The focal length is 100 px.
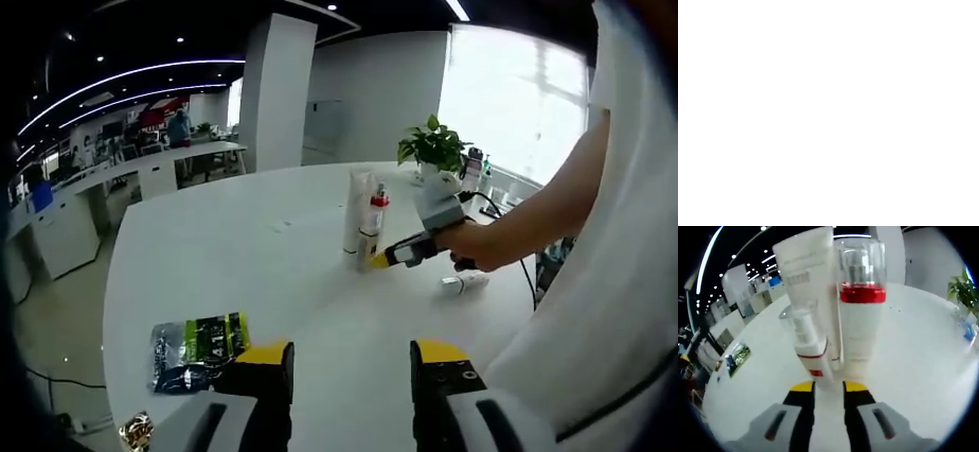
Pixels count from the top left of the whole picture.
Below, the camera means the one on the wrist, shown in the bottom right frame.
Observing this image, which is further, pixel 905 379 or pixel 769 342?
pixel 769 342

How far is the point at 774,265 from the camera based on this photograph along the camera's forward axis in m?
3.453

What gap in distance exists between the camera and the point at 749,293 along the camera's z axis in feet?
8.016

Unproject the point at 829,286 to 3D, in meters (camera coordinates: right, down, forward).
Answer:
(0.000, -0.042, 0.074)

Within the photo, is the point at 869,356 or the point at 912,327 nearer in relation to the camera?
the point at 869,356

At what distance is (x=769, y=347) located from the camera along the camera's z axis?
0.753 ft

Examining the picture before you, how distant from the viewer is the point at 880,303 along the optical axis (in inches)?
2.52

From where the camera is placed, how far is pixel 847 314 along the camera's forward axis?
76mm

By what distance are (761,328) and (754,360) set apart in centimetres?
17.5

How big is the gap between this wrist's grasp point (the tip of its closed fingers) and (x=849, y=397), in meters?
0.049

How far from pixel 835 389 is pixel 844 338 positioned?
3.36 inches

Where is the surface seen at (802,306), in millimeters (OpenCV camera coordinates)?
(-22, -27, 79)

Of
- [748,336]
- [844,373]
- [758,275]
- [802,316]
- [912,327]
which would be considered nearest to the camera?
[802,316]

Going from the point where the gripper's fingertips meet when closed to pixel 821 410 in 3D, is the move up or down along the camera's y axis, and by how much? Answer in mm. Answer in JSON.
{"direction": "down", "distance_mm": 46}

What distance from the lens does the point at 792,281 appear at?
7.0 centimetres

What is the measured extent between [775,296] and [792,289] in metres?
2.947

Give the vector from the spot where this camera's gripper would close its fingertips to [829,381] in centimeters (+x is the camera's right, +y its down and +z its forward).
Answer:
(-1.1, -0.1, -1.3)

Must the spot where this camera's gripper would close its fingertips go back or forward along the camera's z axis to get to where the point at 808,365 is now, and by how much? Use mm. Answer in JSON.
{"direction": "back", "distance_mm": 34}

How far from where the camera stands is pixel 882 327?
0.219 meters

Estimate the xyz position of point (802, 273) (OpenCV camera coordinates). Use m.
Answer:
(-0.021, -0.051, 0.064)

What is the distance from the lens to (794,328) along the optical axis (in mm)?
76

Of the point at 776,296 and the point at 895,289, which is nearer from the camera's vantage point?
the point at 895,289

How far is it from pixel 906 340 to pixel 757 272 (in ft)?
18.899

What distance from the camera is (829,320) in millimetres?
92

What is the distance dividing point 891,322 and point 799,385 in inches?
10.28

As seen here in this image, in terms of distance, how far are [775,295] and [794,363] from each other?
9.453 ft

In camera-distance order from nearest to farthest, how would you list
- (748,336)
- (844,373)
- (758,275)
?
(844,373) → (748,336) → (758,275)
